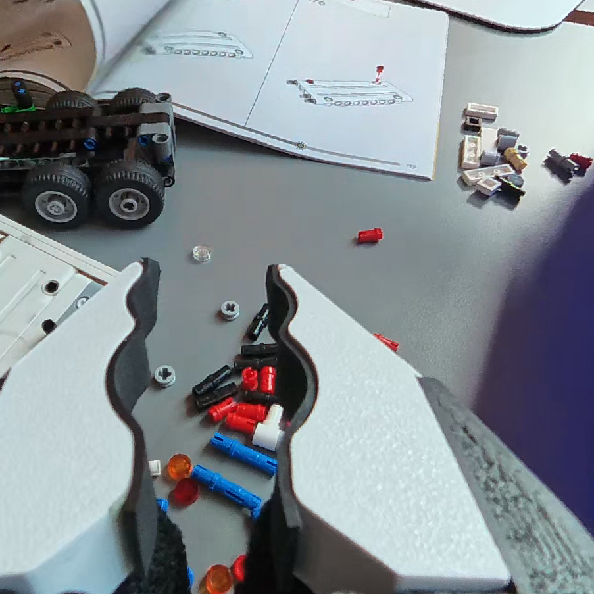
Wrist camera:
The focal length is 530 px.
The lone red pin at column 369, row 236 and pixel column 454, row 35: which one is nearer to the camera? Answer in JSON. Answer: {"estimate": "lone red pin at column 369, row 236"}
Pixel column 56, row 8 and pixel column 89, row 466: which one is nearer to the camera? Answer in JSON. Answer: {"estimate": "pixel column 89, row 466"}
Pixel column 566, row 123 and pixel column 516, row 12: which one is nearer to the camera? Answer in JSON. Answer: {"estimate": "pixel column 566, row 123"}
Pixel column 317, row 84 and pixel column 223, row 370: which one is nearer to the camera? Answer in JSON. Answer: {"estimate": "pixel column 223, row 370"}
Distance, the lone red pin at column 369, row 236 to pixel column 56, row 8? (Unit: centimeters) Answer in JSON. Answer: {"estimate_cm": 26.5}
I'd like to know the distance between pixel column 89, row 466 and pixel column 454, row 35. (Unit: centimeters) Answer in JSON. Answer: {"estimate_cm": 37.5}
